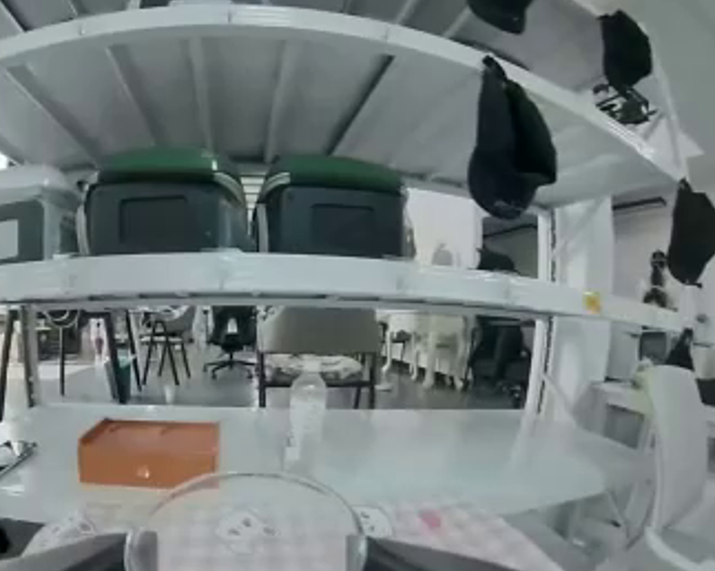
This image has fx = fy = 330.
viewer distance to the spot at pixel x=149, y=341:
2.83 m
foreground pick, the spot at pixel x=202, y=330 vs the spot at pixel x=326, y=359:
the spot at pixel x=326, y=359
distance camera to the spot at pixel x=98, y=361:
3.06 m
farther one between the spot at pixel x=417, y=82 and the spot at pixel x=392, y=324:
the spot at pixel x=392, y=324
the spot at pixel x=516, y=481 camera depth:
0.65 m
